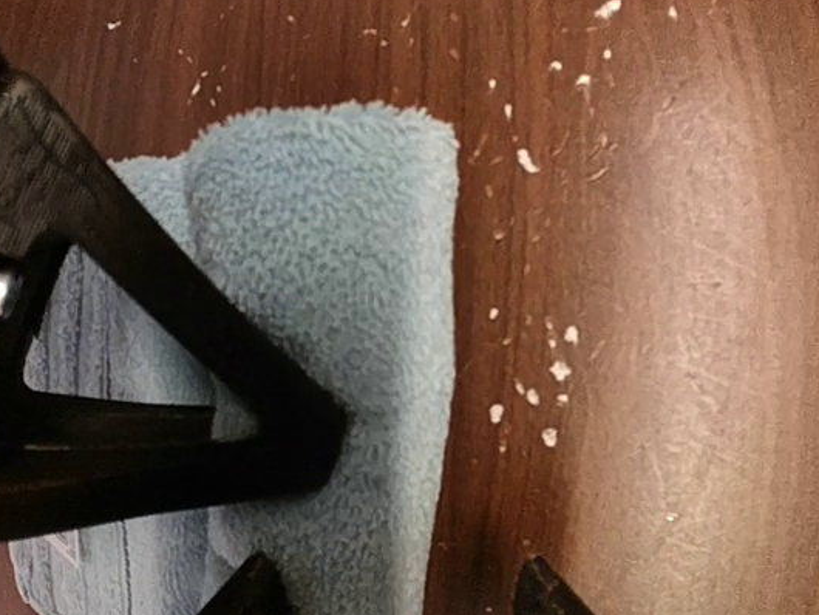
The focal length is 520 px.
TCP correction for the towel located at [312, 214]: Left: 17 millimeters and up: 63 millimeters.
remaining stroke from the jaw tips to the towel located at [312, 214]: 40 millimeters.
